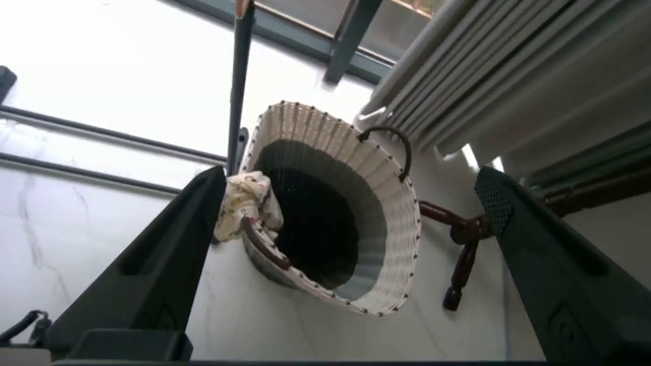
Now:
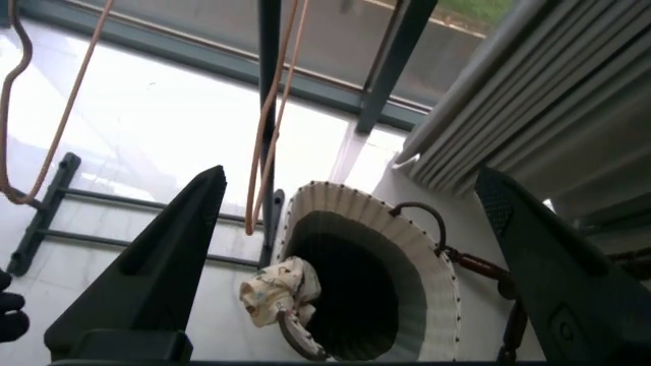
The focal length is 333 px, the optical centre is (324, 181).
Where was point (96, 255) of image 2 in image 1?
[36, 180]
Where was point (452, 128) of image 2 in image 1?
[419, 74]
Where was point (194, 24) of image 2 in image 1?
out of view
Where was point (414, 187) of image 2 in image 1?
[378, 139]
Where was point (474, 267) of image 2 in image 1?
[430, 214]
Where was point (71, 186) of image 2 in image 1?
[5, 104]
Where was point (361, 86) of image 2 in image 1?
[332, 35]
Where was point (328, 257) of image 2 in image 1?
[291, 193]
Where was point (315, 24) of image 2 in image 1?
out of view
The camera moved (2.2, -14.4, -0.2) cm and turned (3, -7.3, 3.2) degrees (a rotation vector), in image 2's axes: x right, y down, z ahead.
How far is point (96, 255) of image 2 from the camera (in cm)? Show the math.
Match in image 1: (36, 180)
Lens distortion: small
Without the rotation = (36, 180) rotated by (-3, 7.3, -3.2) degrees = (103, 210)
Parallax in y = 210 - 255 = -45 px
Pixels from centre = 210 - 181 = 29 px
Depth = (focal length · move down - pixels from centre · move ahead) / parallax = (333 · (-14.4) - 29 · (-0.2)) / (-45) = (-4795.2 - (-5.8)) / (-45) = -4789.4 / (-45) = 106.4 cm
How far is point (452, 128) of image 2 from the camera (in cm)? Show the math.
Match in image 1: (419, 74)
Lens distortion: small
Without the rotation = (419, 74) rotated by (-3, 7.3, -3.2) degrees = (459, 82)
Parallax in y = 82 - 128 = -46 px
Pixels from centre = 82 - 181 = -99 px
Depth = (focal length · move down - pixels from centre · move ahead) / parallax = (333 · (-14.4) - (-99) · (-0.2)) / (-46) = (-4795.2 - 19.8) / (-46) = -4815 / (-46) = 104.7 cm
